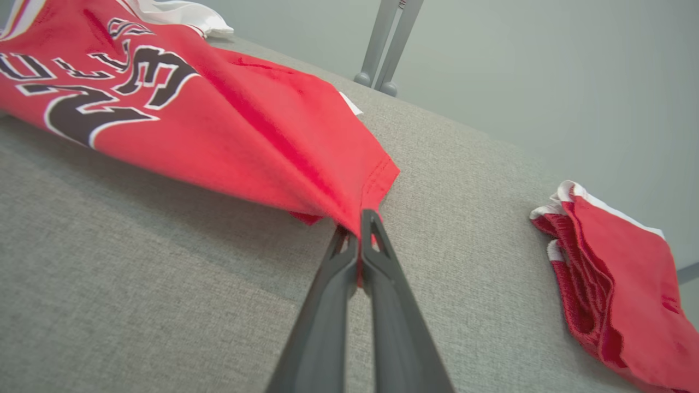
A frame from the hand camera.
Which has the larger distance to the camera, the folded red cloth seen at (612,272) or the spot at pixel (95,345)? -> the folded red cloth seen at (612,272)
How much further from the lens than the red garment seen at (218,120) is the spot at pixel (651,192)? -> around 55.5 centimeters
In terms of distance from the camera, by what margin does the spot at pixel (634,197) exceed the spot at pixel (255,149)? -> around 58.0 centimeters
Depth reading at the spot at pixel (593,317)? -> around 18.6 centimeters
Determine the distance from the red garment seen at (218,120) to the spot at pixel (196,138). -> around 1.4 centimeters
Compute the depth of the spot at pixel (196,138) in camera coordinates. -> around 13.3 centimeters
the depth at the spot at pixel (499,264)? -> around 21.9 centimeters
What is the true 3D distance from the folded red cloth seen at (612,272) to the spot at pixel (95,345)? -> around 31.3 centimeters
